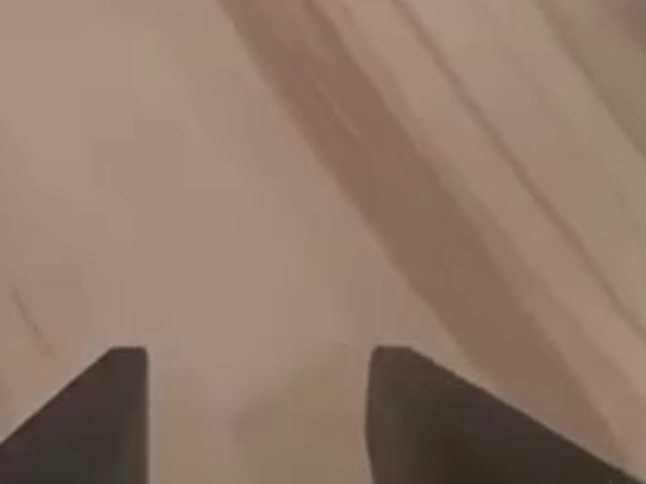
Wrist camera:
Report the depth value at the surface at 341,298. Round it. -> 29 centimetres
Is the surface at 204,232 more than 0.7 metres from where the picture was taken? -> Nope
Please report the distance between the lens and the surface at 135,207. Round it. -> 29 centimetres
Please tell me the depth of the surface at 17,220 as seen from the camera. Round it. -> 28 centimetres
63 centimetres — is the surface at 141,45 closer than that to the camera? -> Yep
